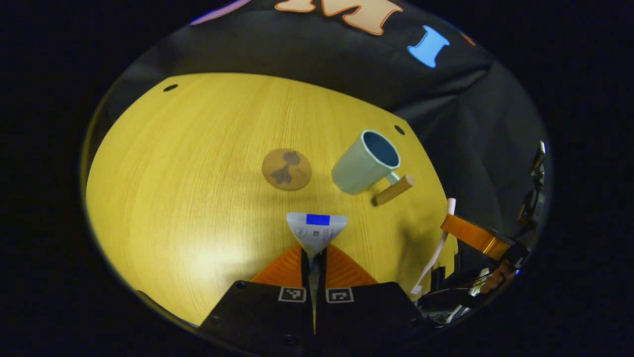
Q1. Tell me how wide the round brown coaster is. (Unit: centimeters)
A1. The true width of the round brown coaster is 7.9 centimetres.

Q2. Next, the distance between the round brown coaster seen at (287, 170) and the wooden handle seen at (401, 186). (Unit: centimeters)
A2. The estimated distance from the wooden handle seen at (401, 186) to the round brown coaster seen at (287, 170) is 17.3 centimetres.

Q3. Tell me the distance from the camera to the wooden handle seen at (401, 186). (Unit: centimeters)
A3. Seen from the camera, the wooden handle seen at (401, 186) lies at a depth of 20.2 centimetres.

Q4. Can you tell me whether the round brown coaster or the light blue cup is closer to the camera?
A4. Between the round brown coaster and the light blue cup, the one closer to the camera is the light blue cup.

